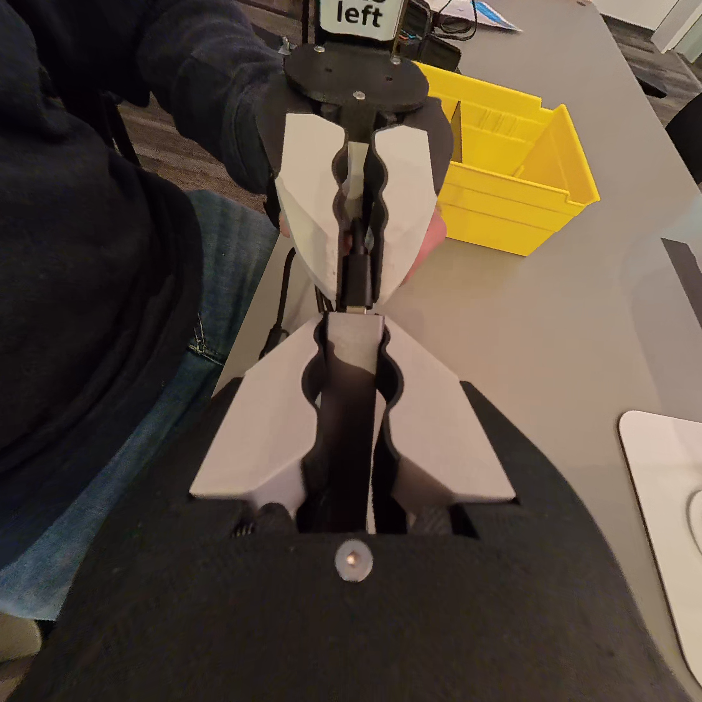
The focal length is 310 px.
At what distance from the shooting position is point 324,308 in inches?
10.01

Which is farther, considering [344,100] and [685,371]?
[685,371]

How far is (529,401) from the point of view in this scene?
32.4 centimetres

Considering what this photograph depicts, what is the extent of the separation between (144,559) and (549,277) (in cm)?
49.2

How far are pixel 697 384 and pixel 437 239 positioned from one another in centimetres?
42.9

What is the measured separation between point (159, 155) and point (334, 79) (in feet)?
5.518

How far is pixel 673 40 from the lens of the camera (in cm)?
322.6

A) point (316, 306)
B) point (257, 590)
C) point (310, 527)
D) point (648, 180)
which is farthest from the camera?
point (648, 180)

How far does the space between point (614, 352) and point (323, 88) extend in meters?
0.423

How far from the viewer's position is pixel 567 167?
387 millimetres

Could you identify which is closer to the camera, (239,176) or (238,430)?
(238,430)

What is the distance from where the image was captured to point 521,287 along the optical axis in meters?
0.398

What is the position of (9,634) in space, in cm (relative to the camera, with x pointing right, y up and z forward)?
(-68.9, -57.0, 63.2)

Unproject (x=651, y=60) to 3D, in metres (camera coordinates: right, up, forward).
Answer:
(3.071, 2.972, 3.117)

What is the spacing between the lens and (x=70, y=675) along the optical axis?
0.130 ft

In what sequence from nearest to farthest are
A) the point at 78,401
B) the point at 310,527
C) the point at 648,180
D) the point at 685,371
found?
the point at 310,527 → the point at 78,401 → the point at 685,371 → the point at 648,180

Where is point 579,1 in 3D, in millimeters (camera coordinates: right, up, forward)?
(853, 1304, 1134)

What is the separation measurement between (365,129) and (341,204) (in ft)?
0.202

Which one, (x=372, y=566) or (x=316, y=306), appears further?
(x=316, y=306)

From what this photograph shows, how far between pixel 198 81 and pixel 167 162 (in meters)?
1.503

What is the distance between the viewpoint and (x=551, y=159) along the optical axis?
1.383 feet

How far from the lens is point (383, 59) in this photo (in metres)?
0.162

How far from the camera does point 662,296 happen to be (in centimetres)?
43.5
